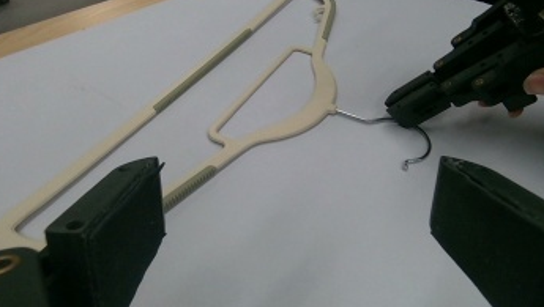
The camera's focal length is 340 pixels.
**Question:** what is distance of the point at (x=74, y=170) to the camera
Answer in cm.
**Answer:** About 23 centimetres.

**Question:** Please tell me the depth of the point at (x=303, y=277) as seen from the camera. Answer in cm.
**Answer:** About 18 centimetres.

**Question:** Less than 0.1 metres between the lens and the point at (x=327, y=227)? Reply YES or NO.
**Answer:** NO.

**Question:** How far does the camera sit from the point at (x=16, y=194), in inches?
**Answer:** About 8 inches.

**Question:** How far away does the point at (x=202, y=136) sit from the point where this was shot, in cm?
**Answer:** About 26 centimetres.

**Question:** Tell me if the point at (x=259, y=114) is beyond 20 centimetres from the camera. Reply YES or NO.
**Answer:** YES.

